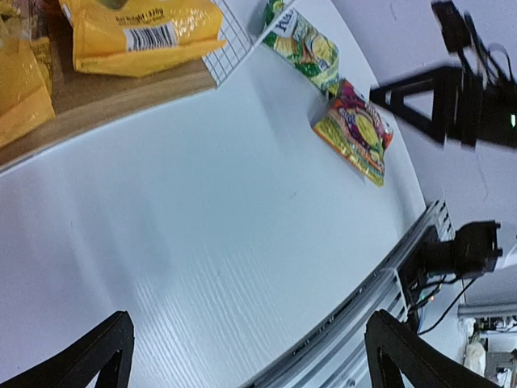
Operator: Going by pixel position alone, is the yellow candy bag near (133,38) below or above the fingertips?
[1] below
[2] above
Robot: 2
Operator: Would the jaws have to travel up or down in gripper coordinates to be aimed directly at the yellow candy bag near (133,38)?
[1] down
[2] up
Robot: 2
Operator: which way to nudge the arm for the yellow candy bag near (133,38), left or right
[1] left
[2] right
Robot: 1
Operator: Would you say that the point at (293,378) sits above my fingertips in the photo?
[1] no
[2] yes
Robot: 1
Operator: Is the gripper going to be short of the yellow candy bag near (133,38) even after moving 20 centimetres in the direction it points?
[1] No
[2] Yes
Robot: 1
